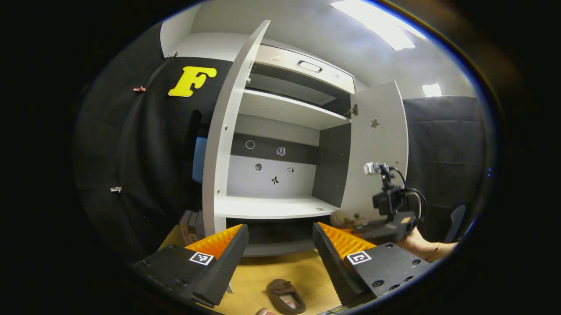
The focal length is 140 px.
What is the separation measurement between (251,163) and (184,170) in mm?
412

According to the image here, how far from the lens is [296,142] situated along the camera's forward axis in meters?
0.753

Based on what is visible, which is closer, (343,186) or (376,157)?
(376,157)

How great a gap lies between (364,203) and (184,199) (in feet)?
3.021

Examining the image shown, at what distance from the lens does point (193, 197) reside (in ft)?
2.287

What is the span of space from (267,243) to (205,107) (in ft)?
2.890

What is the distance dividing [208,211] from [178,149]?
2.348ft

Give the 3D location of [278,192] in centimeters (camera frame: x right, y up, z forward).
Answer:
(-0.3, -19.7, 73.5)

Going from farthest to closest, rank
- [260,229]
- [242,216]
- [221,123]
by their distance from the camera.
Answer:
[260,229] → [242,216] → [221,123]

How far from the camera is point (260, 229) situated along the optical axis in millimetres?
620

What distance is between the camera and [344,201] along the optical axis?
52.8 cm

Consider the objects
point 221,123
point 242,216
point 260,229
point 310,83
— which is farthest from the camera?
point 260,229

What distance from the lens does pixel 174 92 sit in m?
0.596

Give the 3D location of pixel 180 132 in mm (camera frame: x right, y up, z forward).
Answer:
(-574, 182, 649)

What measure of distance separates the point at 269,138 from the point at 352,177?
0.451 metres

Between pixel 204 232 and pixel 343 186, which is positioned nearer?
pixel 204 232

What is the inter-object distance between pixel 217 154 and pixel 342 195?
55.6cm

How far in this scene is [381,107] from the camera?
0.378m

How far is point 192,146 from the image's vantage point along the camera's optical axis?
68.5 centimetres

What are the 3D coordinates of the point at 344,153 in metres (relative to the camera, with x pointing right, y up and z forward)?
(0.289, 0.036, 0.574)

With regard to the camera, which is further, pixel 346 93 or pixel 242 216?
pixel 346 93

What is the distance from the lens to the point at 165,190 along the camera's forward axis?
2.022 ft

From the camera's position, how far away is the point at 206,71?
0.681 meters
